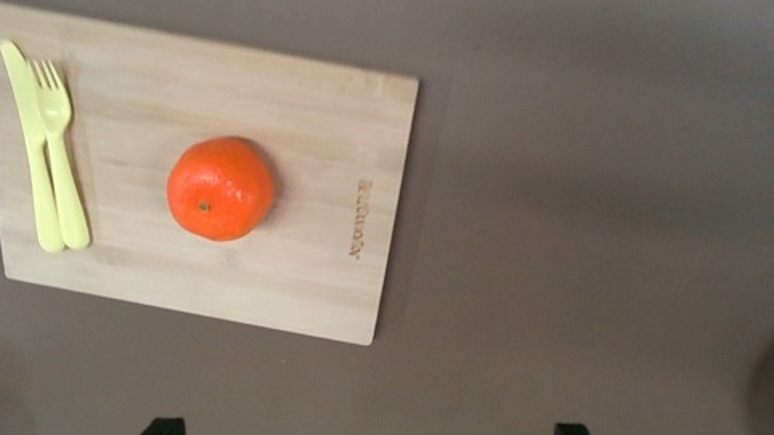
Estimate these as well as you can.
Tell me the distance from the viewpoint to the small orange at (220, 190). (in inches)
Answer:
17.2 inches
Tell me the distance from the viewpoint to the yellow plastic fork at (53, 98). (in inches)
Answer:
18.3 inches
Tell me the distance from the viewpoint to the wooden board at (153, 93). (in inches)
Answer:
18.3 inches
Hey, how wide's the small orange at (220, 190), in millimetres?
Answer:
75 millimetres
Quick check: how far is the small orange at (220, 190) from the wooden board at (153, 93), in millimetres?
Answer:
100 millimetres
